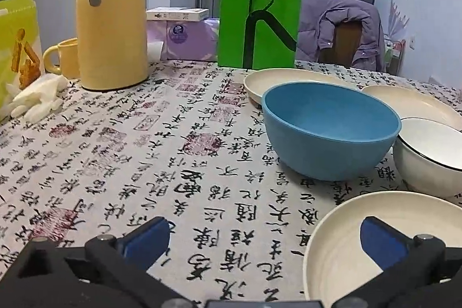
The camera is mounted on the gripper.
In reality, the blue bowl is 0.12 m wide.
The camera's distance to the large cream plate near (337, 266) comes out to 0.21 m.
